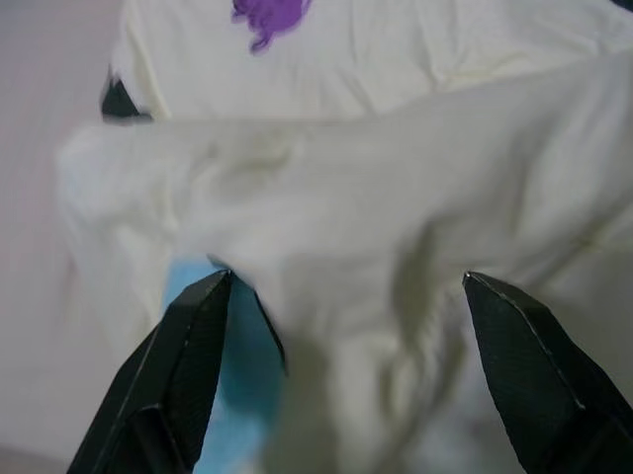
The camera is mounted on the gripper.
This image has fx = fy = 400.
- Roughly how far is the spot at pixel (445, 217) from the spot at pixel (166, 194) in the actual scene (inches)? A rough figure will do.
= 4
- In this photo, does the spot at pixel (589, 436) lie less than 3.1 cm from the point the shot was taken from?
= no
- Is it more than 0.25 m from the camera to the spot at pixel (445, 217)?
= no
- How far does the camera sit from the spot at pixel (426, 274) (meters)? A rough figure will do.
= 0.11
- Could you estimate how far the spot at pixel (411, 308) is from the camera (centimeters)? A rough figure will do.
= 10
